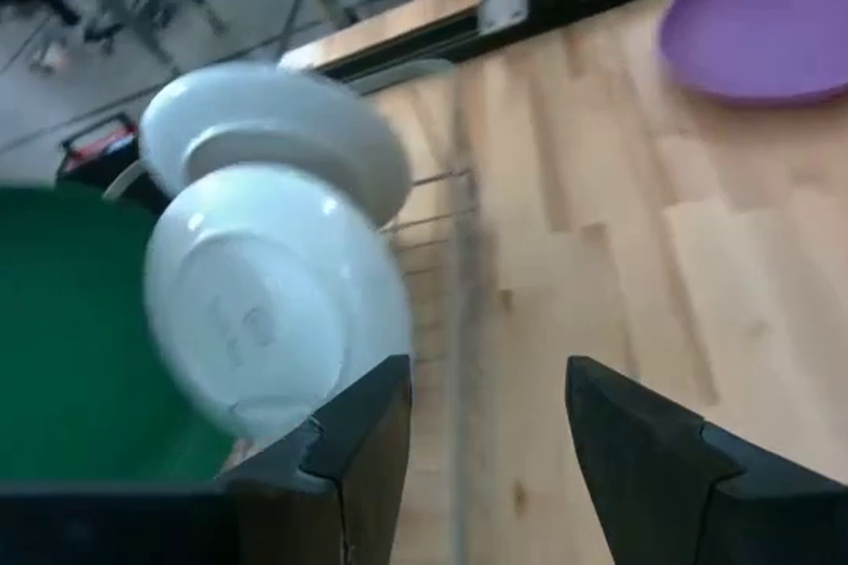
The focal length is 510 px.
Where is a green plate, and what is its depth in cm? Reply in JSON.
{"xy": [65, 408], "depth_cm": 34.1}
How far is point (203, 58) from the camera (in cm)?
306.2
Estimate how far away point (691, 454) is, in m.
0.064
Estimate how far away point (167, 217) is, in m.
0.345
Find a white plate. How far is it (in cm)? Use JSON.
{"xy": [242, 112], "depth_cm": 33.2}
